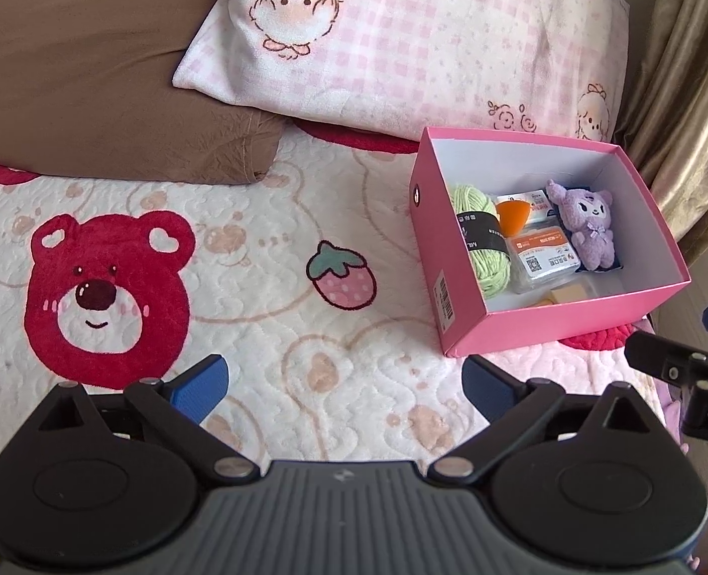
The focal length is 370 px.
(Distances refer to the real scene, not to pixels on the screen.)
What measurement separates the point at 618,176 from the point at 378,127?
32.4 centimetres

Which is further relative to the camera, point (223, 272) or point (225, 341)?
point (223, 272)

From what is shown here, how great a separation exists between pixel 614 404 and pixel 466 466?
4.7cm

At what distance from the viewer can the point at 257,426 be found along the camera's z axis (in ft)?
0.985

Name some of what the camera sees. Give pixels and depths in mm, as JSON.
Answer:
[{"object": "bedspread", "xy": [258, 313], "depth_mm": 352}]

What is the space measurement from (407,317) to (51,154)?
0.521 m

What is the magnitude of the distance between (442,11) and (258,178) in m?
0.312

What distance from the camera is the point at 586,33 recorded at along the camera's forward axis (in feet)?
1.245

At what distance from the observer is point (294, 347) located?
34.0 cm

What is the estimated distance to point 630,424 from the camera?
2.78 inches

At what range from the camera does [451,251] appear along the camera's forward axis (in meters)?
0.302

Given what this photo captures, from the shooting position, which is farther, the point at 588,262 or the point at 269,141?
the point at 269,141

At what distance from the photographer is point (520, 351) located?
1.160 ft

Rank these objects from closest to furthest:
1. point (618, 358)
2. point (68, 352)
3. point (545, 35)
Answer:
point (68, 352)
point (618, 358)
point (545, 35)

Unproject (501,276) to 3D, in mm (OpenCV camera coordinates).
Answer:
(142, -9, 340)

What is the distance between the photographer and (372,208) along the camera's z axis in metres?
0.419

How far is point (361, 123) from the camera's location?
0.426 metres

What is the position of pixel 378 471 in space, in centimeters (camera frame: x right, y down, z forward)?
(0.5, 3.3, 6.2)
